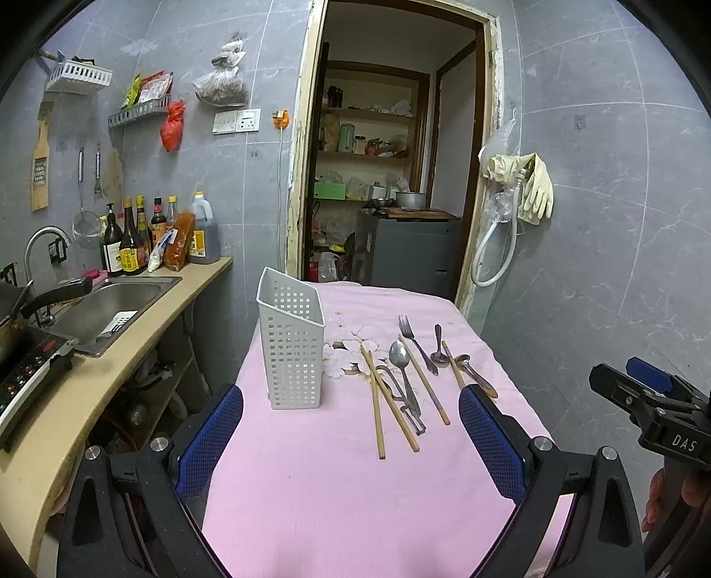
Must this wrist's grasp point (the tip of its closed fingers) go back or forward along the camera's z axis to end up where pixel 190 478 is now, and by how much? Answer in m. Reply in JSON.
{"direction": "back", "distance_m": 0.072}

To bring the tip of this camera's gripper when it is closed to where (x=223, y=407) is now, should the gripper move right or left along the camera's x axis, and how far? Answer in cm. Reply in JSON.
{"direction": "left", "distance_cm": 4.7}

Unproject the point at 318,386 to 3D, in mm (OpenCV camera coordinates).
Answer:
(-43, 100, 347)

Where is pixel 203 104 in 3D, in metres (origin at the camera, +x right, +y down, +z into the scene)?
(-0.524, -0.728, 0.656)

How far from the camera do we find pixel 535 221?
28.53 inches

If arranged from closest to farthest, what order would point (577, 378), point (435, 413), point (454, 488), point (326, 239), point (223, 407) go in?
point (223, 407), point (454, 488), point (435, 413), point (577, 378), point (326, 239)

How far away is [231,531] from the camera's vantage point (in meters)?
0.18

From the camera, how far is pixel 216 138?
72.8 centimetres

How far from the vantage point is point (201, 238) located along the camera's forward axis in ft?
2.59

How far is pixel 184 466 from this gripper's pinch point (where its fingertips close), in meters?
0.09

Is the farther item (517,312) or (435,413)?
(517,312)

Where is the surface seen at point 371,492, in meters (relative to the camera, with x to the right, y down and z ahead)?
(0.022, 0.201, 0.252)

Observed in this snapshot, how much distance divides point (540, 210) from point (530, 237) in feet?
0.48

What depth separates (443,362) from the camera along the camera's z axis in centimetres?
48.4

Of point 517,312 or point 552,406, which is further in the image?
point 517,312

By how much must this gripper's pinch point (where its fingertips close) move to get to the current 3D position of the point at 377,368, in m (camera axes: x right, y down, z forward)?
(0.045, 0.064, 0.328)

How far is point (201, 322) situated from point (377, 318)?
802 millimetres

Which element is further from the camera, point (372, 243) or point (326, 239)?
point (326, 239)

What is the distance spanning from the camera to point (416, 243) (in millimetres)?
1334

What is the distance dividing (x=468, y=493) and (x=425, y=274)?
4.152 feet

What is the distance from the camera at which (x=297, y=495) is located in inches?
9.44

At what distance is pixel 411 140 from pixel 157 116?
1873 millimetres

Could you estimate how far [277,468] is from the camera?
269 millimetres

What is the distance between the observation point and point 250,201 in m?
0.85

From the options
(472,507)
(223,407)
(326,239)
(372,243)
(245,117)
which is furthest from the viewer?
(326,239)

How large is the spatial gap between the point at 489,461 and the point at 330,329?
484 mm

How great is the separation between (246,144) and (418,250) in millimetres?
954
